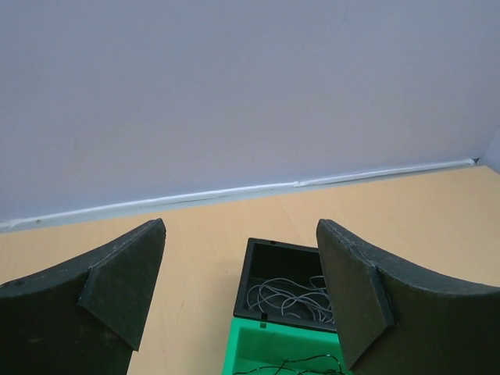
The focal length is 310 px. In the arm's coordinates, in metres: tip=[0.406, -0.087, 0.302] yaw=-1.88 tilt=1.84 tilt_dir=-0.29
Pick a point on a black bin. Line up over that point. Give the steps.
Black bin: pixel (280, 271)
Spot straight below the gripper: below the picture
Offset right in the picture ≈ 0.065 m
Offset up in the picture ≈ 0.182 m
Picture right, in the arm's axes = (cos(yaw), sin(yaw)) = (cos(-1.88), sin(-1.88)) = (-0.304, -0.953)
Picture up, in the arm's axes = (-sin(yaw), cos(yaw)) = (0.953, -0.304)
Move = offset right × picture right + offset up × picture up = 0.065 × (-0.304, -0.953) + 0.182 × (0.953, -0.304) = (0.154, -0.117) m
New position = tip + move = (0.406, -0.087) + (0.154, -0.117) = (0.560, -0.204) m
Length of the move = √(0.154² + (-0.117)²) = 0.193 m
Lined up already (within 0.02 m)? 0.193 ≥ 0.02, so no
